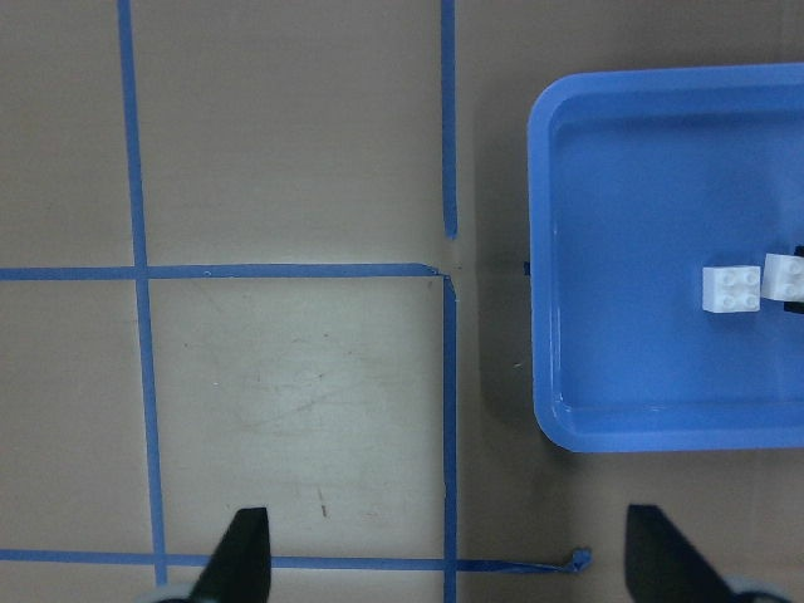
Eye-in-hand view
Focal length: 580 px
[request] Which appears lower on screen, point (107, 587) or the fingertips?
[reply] Point (107, 587) is lower in the 2D image.
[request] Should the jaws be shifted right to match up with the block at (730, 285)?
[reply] Yes
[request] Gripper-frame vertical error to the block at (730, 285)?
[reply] It's 4.3 centimetres up in the gripper's frame.
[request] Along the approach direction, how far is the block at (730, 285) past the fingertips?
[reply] Looks like 25.7 centimetres.
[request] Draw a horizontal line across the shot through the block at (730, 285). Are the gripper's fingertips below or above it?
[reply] In the shot, the gripper's fingertips are below the block at (730, 285).
